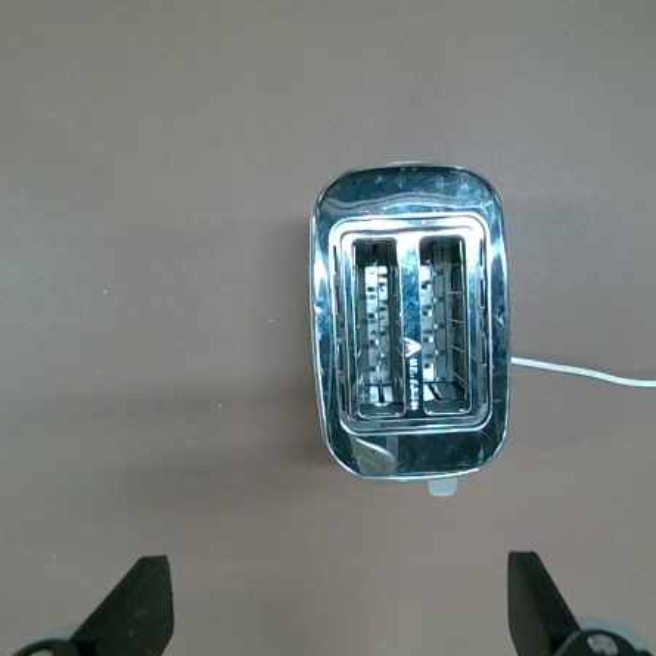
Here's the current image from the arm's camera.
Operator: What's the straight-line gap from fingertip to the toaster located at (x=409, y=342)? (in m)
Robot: ~0.293 m.
